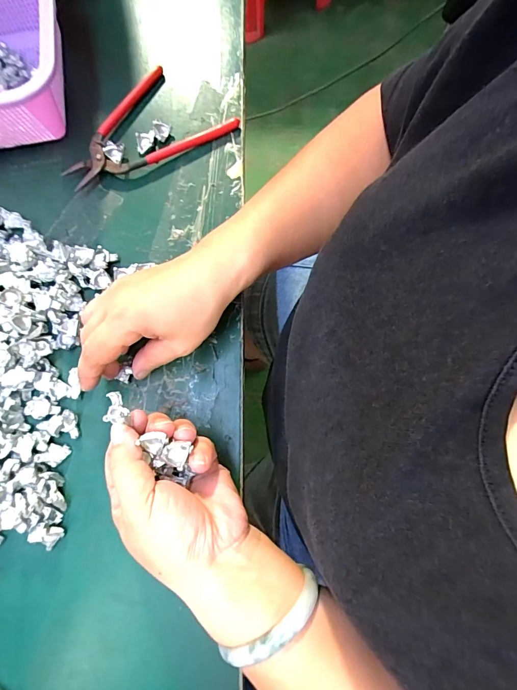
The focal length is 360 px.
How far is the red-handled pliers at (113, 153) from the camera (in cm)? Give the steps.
Edge pixels: (75, 189), (240, 122)
Actual size parallel to the image plane ≈ 17.3 cm
Size in the image = sqrt((240 - 75)^2 + (189 - 122)^2) = 178 px
Distance from the camera = focal length * actual size / size in the image = 360 * 17.3 / 178 = 35.0 cm
